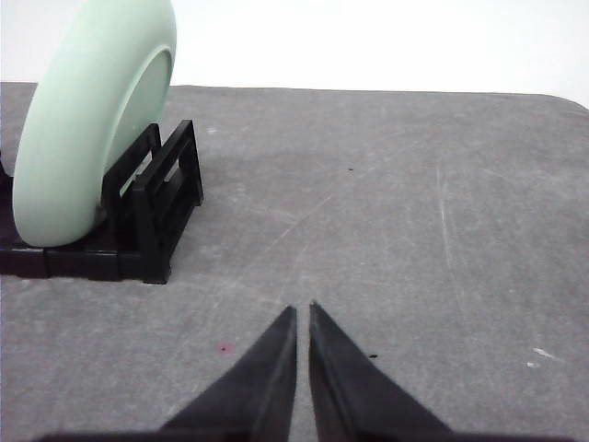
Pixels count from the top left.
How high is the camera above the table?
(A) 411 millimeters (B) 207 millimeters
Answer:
B
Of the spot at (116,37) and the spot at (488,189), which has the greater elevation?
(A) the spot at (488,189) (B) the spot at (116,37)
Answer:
B
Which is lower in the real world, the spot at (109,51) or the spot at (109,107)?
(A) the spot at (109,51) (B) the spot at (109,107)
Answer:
B
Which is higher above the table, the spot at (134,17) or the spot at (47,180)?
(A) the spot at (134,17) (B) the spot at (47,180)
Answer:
A
